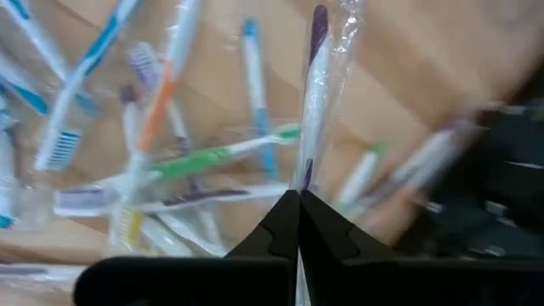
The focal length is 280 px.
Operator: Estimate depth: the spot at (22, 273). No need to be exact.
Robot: 20 cm
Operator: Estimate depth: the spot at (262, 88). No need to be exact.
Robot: 20 cm
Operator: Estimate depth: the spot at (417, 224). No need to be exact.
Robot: 27 cm
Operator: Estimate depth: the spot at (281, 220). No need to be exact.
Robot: 8 cm
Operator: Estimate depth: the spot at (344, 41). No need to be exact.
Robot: 21 cm
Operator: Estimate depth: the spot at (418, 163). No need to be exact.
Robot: 25 cm
